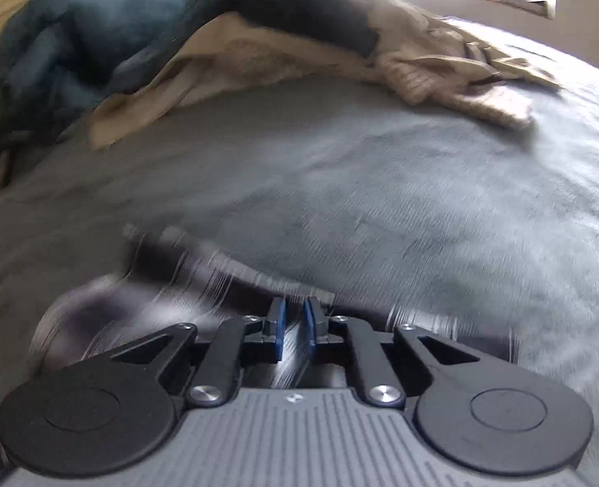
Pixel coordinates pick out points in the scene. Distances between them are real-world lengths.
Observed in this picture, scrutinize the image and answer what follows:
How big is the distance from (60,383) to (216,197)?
27.0 cm

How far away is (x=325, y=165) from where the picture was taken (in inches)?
12.44

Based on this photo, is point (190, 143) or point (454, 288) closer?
point (454, 288)

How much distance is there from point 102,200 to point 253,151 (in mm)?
222

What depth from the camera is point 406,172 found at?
0.29 meters

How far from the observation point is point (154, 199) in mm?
330

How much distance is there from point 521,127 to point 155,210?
47.8 centimetres

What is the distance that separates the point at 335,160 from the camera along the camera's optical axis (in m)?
0.32

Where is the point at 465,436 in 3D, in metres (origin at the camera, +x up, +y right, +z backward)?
(-0.039, 0.033, -0.045)

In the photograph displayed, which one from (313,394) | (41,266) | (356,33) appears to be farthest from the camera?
(356,33)

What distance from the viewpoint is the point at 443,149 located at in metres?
0.31

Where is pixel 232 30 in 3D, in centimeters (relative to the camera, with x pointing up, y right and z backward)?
(32.8, -10.2, -38.0)

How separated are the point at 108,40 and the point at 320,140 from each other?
0.67m

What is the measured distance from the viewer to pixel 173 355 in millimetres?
74

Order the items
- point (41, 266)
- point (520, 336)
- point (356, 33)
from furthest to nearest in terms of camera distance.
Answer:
point (356, 33) → point (41, 266) → point (520, 336)

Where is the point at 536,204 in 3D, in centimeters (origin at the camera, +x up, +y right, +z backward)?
(3.7, 23.5, -23.5)

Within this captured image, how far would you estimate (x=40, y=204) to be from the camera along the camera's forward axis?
1.321 ft

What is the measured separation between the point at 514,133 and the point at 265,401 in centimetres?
43.6

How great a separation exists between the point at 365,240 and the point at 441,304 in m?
0.08

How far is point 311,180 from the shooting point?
11.91 inches

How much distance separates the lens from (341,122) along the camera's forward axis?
37.1cm

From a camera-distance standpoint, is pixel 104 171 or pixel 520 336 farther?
pixel 104 171

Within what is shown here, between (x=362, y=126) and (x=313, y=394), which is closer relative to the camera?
(x=313, y=394)
